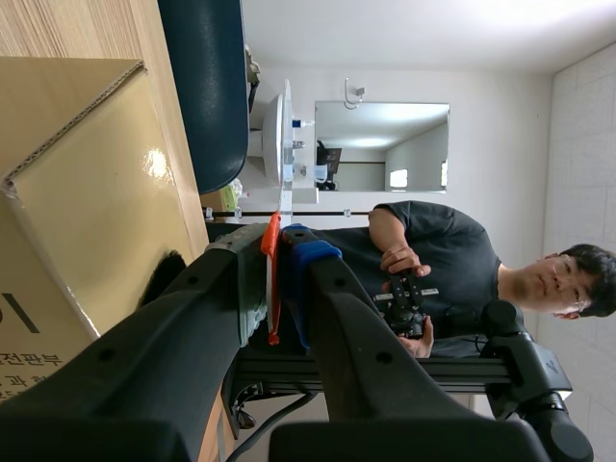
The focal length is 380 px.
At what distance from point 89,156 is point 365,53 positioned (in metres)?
2.514

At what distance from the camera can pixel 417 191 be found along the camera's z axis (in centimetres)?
300.6

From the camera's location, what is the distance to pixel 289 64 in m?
2.576

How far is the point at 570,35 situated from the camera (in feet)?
6.605

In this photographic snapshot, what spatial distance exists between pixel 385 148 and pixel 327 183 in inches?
23.18

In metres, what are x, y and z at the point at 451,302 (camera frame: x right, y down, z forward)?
(0.381, 0.203, 1.034)

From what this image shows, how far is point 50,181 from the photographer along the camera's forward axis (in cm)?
10.4

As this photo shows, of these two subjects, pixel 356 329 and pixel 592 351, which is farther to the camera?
pixel 592 351

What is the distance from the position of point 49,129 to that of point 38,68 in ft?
0.205

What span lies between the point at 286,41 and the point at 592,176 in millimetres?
2005

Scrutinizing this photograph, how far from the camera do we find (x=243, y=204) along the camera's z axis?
102.17 inches

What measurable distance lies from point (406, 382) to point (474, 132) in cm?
286.9

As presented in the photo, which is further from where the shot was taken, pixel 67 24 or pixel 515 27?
pixel 515 27

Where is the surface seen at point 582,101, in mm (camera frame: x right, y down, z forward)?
(1662, -788, 2292)

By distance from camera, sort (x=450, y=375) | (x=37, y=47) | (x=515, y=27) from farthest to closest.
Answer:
(x=515, y=27) > (x=450, y=375) > (x=37, y=47)

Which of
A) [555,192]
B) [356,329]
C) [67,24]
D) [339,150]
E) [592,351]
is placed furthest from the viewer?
[339,150]

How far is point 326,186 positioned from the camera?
2.961 meters

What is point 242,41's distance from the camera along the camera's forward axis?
545 millimetres

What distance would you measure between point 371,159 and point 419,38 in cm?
111.2

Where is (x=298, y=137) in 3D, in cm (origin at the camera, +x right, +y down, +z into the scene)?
(-10.5, -64.7, 265.2)

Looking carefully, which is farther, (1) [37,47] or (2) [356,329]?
(1) [37,47]

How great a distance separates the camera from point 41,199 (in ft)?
0.331

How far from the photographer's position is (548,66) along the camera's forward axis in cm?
245.6
